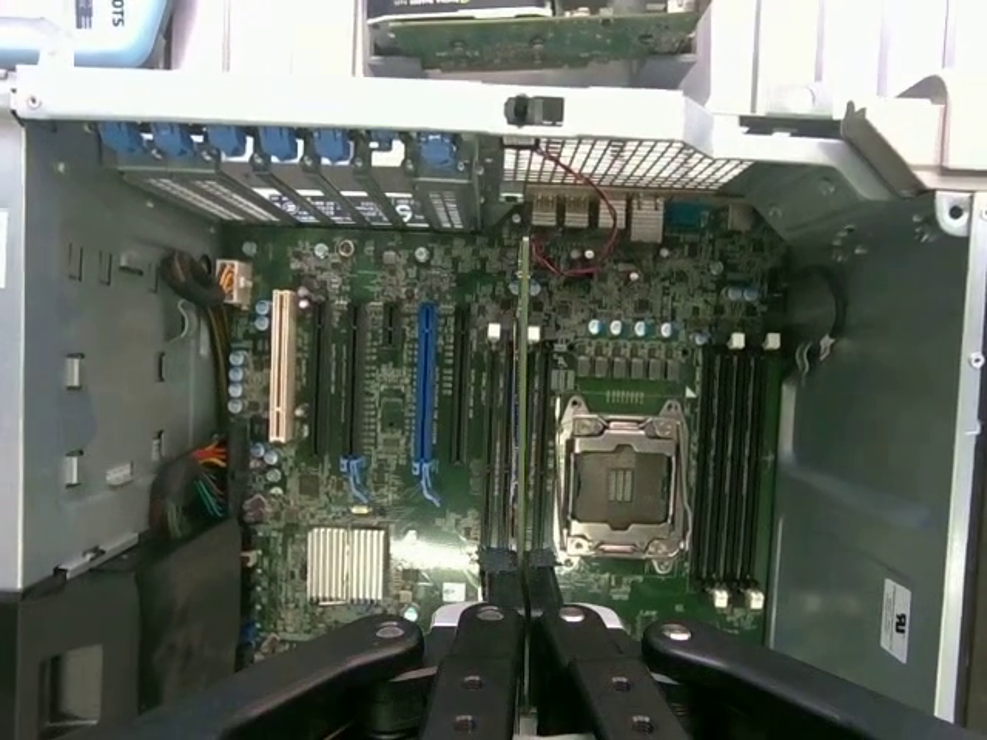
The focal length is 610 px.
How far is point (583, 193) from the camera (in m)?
0.324
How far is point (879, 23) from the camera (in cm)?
36.5
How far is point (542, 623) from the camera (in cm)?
10.8
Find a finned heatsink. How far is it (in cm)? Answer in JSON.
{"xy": [347, 563], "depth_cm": 34.9}
